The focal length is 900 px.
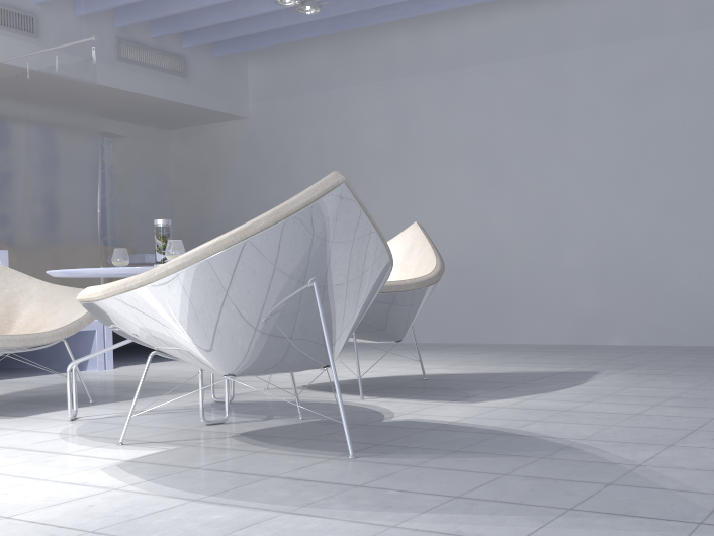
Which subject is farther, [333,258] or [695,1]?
[695,1]

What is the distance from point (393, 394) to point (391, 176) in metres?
3.84

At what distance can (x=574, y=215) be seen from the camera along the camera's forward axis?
6454 millimetres

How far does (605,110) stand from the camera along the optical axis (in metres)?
6.34

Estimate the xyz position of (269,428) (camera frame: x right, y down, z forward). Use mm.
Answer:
(-284, 521, 2913)

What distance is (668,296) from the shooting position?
19.9 feet

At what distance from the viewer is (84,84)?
555 cm

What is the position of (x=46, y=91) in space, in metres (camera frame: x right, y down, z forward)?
(-1.91, -1.08, 5.70)

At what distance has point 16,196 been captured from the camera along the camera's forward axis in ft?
19.4

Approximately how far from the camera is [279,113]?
26.2 ft

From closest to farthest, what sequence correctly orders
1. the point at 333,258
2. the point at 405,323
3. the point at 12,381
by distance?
the point at 333,258 → the point at 405,323 → the point at 12,381

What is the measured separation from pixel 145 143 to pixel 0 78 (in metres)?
2.53

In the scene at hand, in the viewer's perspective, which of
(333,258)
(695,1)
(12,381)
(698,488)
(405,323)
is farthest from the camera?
(695,1)

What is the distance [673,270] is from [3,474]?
4.88m

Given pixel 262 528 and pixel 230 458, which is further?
pixel 230 458

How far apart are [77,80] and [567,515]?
471 cm

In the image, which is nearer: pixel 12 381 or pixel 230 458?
pixel 230 458

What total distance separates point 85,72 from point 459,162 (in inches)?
112

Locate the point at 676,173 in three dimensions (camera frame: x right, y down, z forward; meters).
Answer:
(2.18, -0.65, 6.05)

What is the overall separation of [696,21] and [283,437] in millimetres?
4656

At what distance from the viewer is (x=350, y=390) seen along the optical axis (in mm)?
3916

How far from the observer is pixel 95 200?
548cm

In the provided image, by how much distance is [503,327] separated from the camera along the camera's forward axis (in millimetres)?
6765
